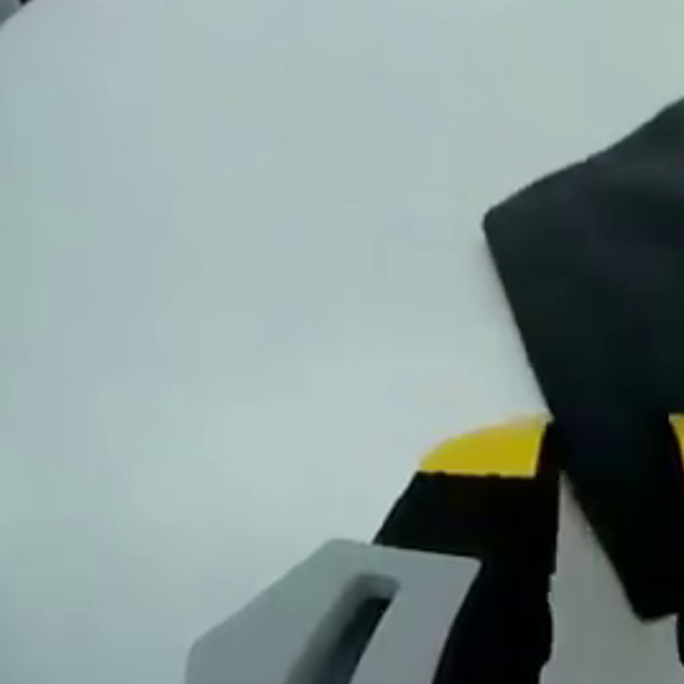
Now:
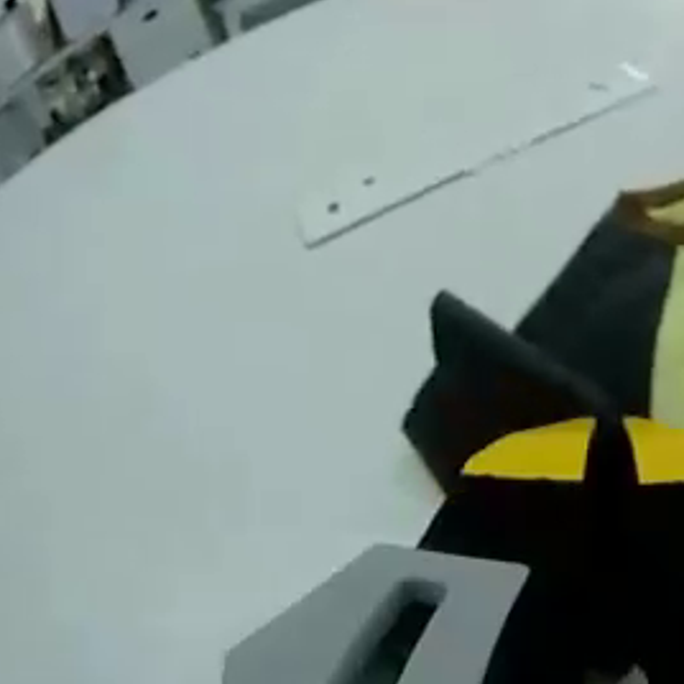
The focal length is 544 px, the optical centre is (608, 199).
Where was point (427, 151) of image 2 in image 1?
out of view
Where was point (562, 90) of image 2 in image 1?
out of view
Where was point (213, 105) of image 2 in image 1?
out of view
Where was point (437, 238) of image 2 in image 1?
out of view
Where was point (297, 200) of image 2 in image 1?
out of view
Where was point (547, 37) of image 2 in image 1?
out of view
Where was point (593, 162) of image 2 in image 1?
out of view
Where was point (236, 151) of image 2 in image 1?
out of view
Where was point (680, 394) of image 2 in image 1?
out of view
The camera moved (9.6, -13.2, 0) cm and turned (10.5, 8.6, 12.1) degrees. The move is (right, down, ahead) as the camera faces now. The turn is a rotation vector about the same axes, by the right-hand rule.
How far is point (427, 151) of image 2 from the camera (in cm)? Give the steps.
Match in image 1: out of view, so can't triangulate
Depth ~ 39.7 cm
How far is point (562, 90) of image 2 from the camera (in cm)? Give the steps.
Match in image 1: out of view, so can't triangulate
Depth ~ 44.5 cm
